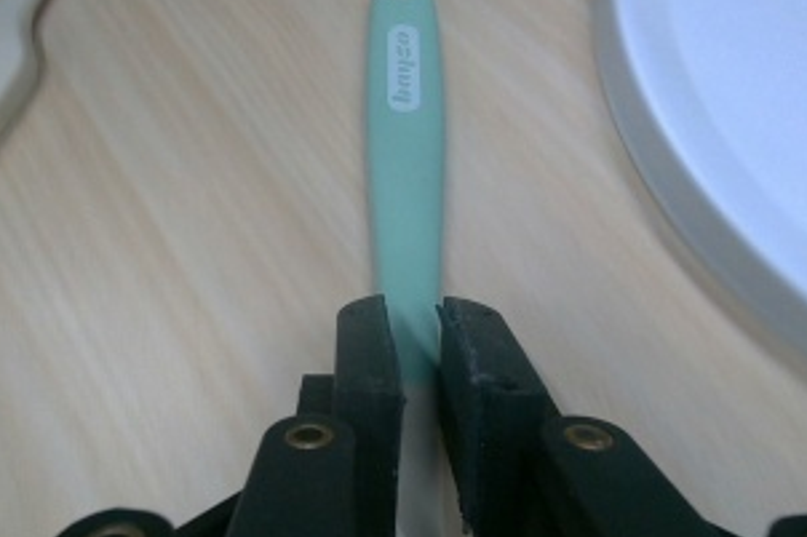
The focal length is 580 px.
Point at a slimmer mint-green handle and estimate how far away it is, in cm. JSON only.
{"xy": [404, 60], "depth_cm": 13.3}
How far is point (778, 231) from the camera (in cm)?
10.9
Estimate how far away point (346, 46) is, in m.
0.14
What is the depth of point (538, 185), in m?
0.13
